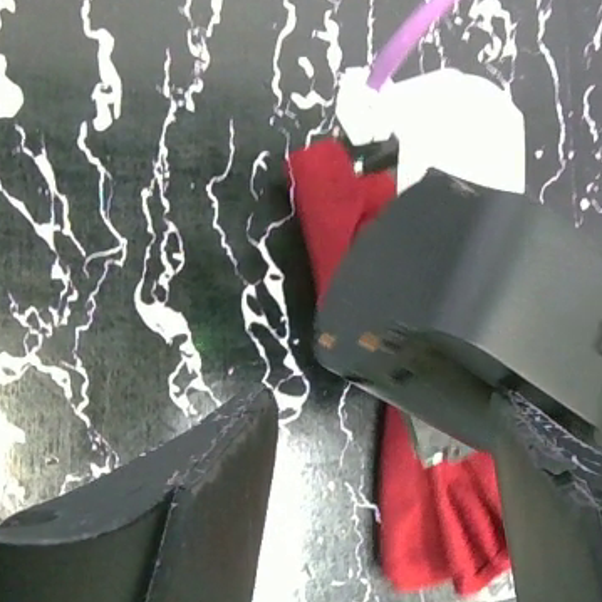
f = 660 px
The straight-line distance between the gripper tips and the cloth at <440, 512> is 244 mm.
